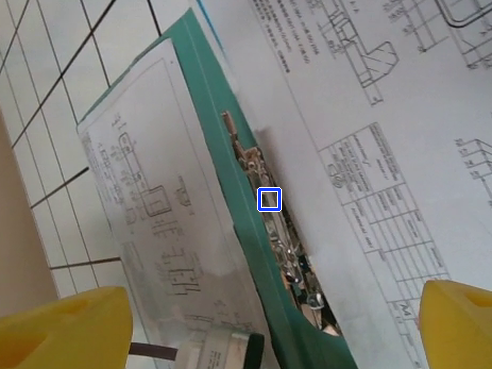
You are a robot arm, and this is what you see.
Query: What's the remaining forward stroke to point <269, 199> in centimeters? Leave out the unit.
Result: 11.8
